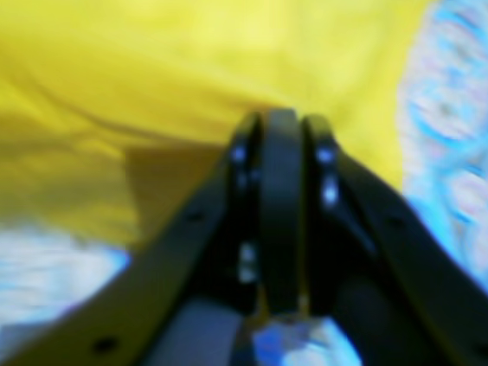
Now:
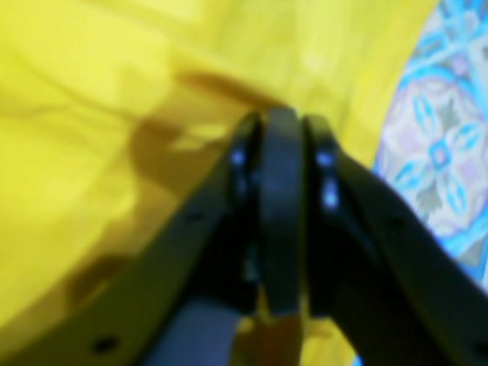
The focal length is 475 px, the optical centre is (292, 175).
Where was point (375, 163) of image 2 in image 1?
[407, 76]
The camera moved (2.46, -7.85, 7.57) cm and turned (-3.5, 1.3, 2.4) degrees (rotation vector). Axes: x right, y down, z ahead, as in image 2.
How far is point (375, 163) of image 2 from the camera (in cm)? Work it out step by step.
Match in image 1: (407, 76)
Lens distortion: small
With the camera's turn undone = (407, 76) rotated by (3.5, -1.3, -2.4) degrees = (392, 41)
Disparity in y = 41 - 163 = -122 px
Pixels from centre = 41 - 175 = -134 px
Depth = (focal length * move down - pixels from centre * move ahead) / disparity = (475 * (-7.85) - (-134) * 7.57) / (-122) = (-3728.75 - (-1014.38)) / (-122) = -2714.37 / (-122) = 22.2 cm
